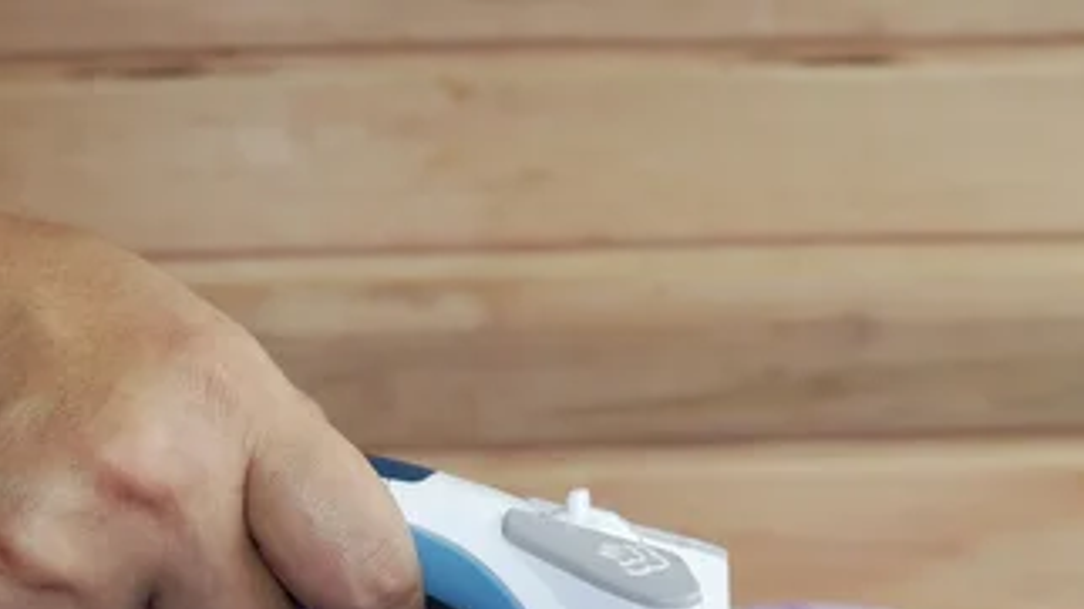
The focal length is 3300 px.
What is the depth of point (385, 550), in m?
0.521
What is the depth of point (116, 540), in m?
0.512
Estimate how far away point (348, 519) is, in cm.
51.6
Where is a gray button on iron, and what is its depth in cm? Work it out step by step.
Position in the image: (604, 560)
Edges: (503, 519), (701, 597)
Size in the image = √((701 − 503)² + (597 − 519)²) = 213 px
Physical size ≈ 3.3 cm
Distance from the camera = focal length × physical size / size in the image = 3300 × 3.3 / 213 = 51.1 cm
